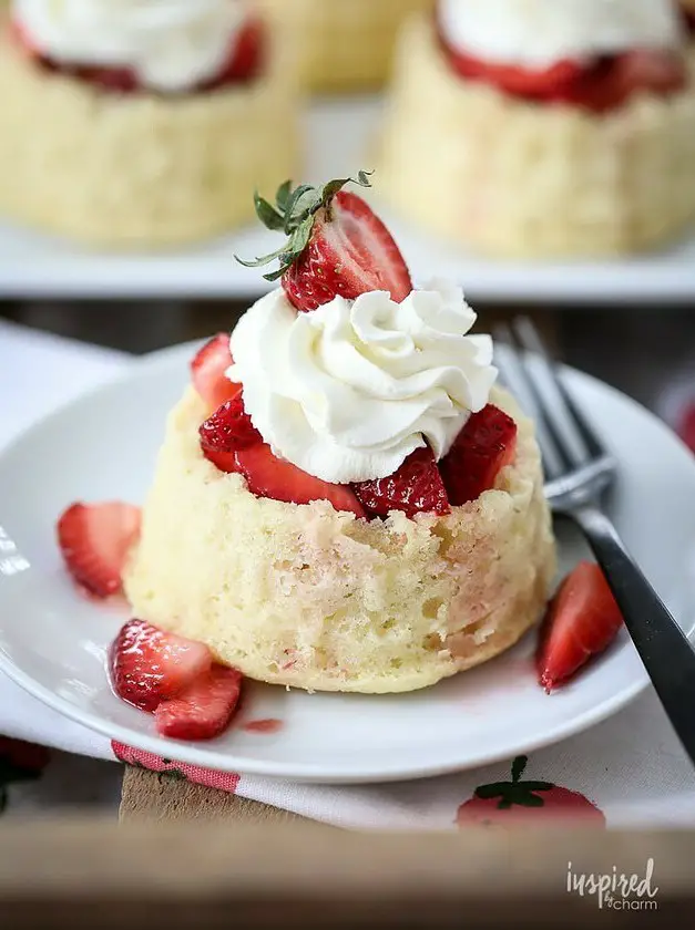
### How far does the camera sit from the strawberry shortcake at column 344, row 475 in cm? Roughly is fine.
About 37 cm

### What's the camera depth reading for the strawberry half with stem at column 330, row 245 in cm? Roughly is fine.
About 37 cm

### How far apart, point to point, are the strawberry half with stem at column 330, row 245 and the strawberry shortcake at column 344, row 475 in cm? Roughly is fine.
About 4 cm

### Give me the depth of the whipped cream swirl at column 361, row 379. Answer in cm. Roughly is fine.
About 37 cm

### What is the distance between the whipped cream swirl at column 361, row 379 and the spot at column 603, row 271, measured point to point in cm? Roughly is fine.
About 20 cm

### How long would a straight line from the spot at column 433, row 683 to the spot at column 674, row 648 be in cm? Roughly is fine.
About 5 cm

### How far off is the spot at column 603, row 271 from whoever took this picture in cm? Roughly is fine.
About 56 cm

